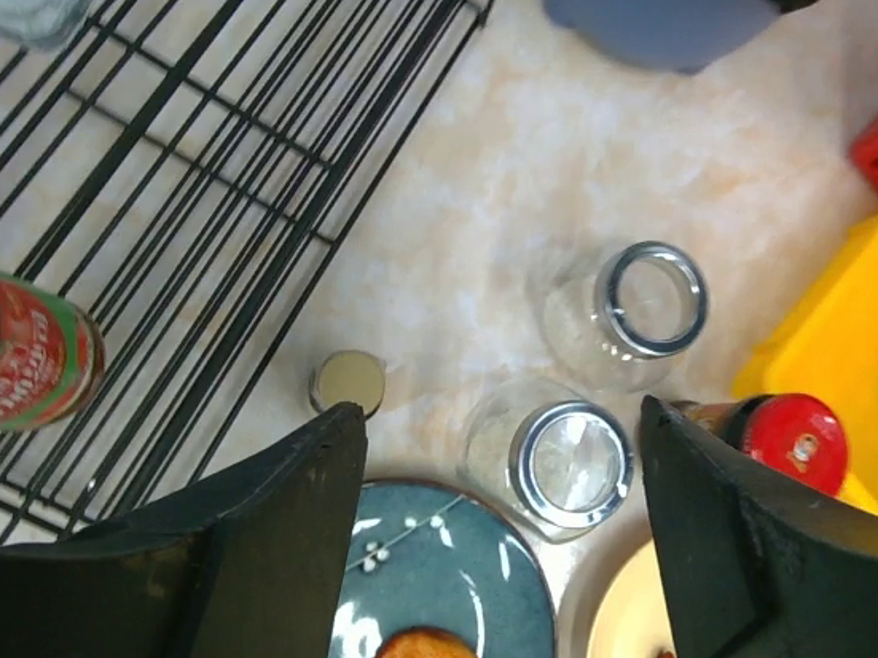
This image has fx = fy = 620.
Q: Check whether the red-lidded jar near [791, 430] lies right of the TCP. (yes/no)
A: yes
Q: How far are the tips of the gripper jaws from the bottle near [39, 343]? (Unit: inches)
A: I estimate 5.8 inches.
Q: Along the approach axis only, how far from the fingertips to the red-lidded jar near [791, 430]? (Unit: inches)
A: 3.9 inches or so.
